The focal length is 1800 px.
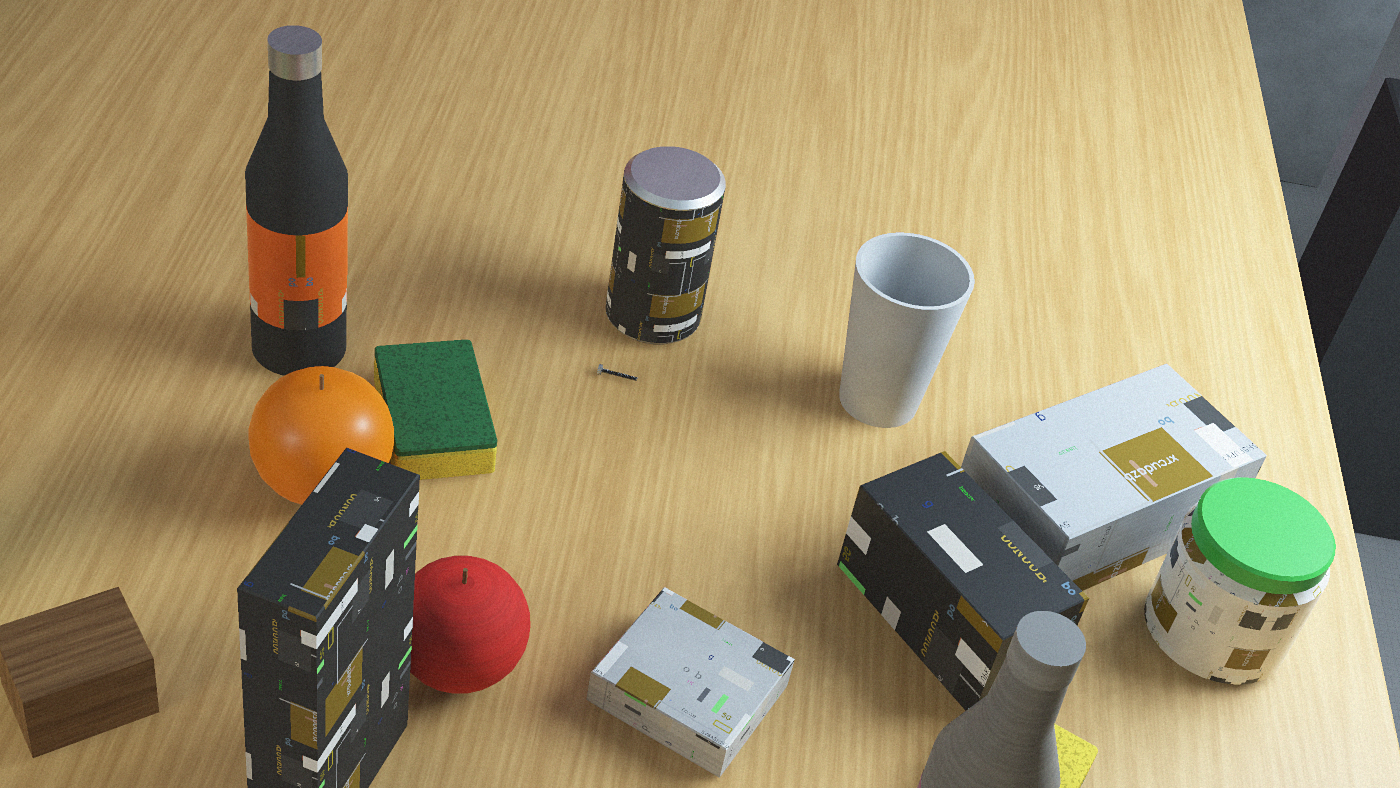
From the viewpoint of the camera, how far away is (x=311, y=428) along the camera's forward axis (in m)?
1.014

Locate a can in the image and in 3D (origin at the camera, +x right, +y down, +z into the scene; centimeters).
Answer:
[664,244], at (-2.3, -9.6, 115.1)

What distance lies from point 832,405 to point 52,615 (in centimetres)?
51.2

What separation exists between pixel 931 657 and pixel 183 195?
617 millimetres

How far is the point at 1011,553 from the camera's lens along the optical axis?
40.12 inches

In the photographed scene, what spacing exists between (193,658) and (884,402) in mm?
460

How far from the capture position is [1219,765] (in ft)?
3.344

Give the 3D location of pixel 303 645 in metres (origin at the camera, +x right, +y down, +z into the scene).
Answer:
(-0.171, 0.109, 0.776)

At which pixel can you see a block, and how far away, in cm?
(77,671), 90.1 cm

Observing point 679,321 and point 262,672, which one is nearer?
point 262,672

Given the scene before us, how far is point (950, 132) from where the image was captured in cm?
145.5

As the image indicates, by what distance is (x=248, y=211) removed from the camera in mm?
1073

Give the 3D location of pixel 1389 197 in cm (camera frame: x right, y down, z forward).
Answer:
(79.5, -22.7, 207.2)

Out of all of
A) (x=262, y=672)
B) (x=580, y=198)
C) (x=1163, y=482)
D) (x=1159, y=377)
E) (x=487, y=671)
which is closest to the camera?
(x=262, y=672)

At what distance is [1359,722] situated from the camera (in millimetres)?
1057

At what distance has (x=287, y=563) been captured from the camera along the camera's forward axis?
2.560 feet

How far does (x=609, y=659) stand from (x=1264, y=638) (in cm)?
37.6

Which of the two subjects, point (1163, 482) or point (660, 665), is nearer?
point (660, 665)

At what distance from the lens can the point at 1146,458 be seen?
3.618 feet
